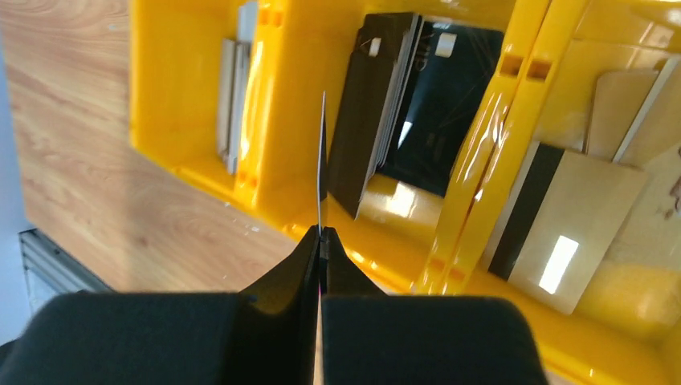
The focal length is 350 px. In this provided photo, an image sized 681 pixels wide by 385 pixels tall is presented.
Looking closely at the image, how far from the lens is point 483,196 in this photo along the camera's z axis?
0.140 metres

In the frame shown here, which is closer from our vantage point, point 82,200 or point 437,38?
point 437,38

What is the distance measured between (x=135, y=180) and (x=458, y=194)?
15.45 inches

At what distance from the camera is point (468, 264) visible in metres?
0.148

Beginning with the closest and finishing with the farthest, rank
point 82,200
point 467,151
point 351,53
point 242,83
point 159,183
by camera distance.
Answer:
point 467,151, point 351,53, point 242,83, point 159,183, point 82,200

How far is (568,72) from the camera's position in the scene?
0.176 metres

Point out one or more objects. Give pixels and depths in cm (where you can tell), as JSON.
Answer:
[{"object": "thin dark credit card", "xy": [321, 160]}, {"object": "bin", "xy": [282, 120], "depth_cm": 19.5}]

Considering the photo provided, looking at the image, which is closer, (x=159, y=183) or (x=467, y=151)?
(x=467, y=151)

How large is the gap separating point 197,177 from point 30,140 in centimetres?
44.7

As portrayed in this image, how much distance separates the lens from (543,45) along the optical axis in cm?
11.9

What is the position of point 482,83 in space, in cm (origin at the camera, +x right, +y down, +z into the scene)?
(7.6, -5.6, 18.0)

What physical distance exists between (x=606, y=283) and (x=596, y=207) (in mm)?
48

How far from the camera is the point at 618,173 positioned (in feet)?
0.547

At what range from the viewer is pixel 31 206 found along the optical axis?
23.10 inches

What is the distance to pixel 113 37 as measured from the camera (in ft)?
1.213

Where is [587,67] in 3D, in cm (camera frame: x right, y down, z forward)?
(12.5, -6.2, 17.1)

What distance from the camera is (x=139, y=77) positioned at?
0.782 ft

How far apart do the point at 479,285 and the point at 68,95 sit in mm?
527
